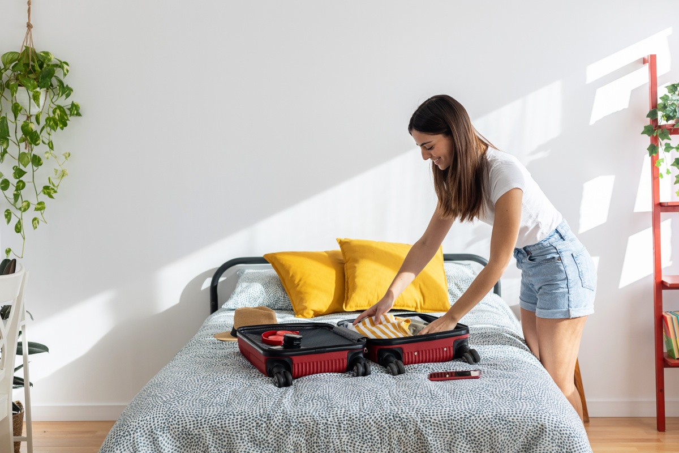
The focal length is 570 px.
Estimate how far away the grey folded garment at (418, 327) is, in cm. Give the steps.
Edge pixels: (409, 324), (427, 324)
True span ≈ 5.8 cm
Apparent span = 427 - 409 = 18 px
Depth = focal length × true span / apparent span = 570 × 5.8 / 18 = 183.7 cm
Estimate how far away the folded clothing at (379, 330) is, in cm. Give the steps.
Edge pixels: (348, 328), (410, 320)
True span ≈ 19.4 cm
Apparent span = √((410 - 348)² + (328 - 320)²) = 63 px
Depth = focal length × true span / apparent span = 570 × 19.4 / 63 = 175.5 cm
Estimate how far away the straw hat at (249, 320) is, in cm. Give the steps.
Edge pixels: (214, 337), (274, 310)
True span ≈ 24.2 cm
Apparent span = √((274 - 214)² + (337 - 310)²) = 66 px
Depth = focal length × true span / apparent span = 570 × 24.2 / 66 = 209.0 cm
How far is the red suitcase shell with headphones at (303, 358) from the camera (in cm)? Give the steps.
Edge pixels: (239, 350), (366, 342)
True span ≈ 35.2 cm
Apparent span = √((366 - 239)² + (350 - 342)²) = 127 px
Depth = focal length × true span / apparent span = 570 × 35.2 / 127 = 158.0 cm
